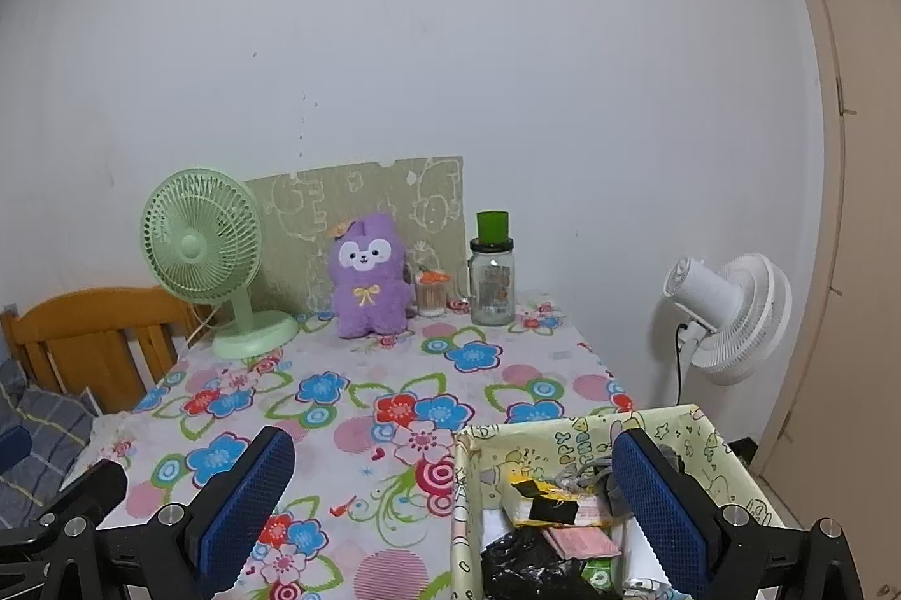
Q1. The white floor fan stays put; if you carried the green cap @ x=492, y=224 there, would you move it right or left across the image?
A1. Right

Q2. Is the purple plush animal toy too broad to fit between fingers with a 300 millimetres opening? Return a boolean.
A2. False

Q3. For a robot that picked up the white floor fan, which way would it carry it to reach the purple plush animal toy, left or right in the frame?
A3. Left

